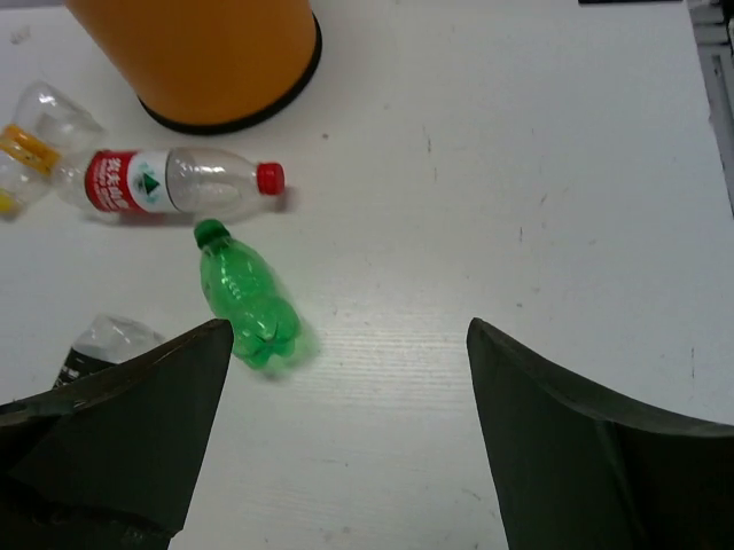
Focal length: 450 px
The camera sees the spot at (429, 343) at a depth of 0.394 metres.
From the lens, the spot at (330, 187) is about 0.460 metres away.
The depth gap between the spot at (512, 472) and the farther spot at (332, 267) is 0.322 metres.
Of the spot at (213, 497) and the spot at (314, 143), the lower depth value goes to the spot at (213, 497).
